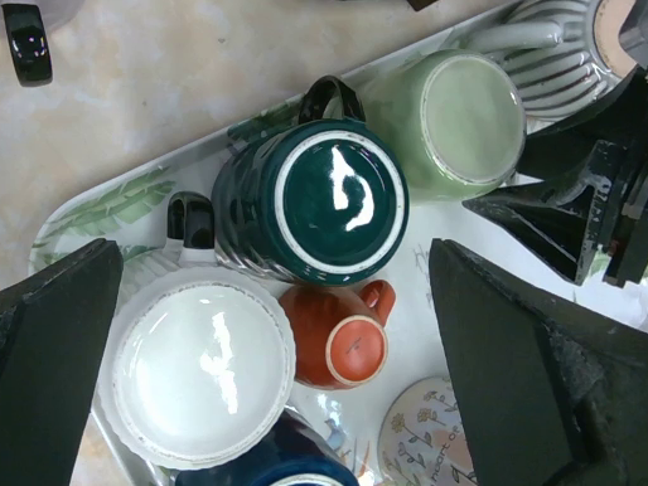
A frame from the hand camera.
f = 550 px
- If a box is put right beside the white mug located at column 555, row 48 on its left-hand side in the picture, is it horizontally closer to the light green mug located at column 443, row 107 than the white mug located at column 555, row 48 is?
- yes
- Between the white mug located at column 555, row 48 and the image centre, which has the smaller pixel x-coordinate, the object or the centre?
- the centre
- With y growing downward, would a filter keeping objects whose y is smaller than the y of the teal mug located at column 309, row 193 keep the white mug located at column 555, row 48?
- yes
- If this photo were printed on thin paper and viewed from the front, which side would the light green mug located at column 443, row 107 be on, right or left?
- right
